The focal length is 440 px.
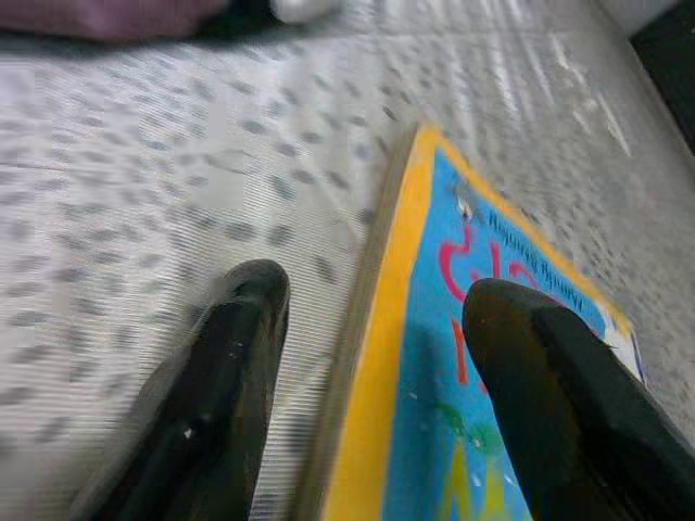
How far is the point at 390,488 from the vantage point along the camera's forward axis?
99 millimetres

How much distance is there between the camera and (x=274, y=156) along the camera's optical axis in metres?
0.14

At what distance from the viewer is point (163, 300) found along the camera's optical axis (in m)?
0.11

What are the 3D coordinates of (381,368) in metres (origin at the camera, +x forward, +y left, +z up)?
(0.114, -0.008, -0.028)

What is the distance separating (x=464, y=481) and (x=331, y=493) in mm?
44

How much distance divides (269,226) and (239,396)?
7.3 centimetres

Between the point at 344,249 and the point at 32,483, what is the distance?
93 millimetres

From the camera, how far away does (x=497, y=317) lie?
0.291 feet

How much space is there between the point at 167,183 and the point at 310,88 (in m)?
0.07

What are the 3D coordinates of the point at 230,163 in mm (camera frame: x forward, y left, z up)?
(135, 37, 30)

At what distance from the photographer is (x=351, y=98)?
0.18m

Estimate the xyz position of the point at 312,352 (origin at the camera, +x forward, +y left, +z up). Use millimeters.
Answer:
(115, 10, -24)

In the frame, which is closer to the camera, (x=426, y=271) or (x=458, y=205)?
(x=426, y=271)

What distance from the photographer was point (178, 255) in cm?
11.4

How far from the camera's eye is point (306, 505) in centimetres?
9.0

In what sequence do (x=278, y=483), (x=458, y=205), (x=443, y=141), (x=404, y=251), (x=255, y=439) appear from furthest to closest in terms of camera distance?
(x=443, y=141)
(x=458, y=205)
(x=404, y=251)
(x=278, y=483)
(x=255, y=439)

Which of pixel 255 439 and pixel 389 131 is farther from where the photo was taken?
pixel 389 131

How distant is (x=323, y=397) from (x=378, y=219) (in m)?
0.06

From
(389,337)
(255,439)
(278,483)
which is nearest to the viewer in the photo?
(255,439)

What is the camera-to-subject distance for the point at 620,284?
11.16 inches

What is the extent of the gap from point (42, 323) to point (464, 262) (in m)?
0.12

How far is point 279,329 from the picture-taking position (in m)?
0.10
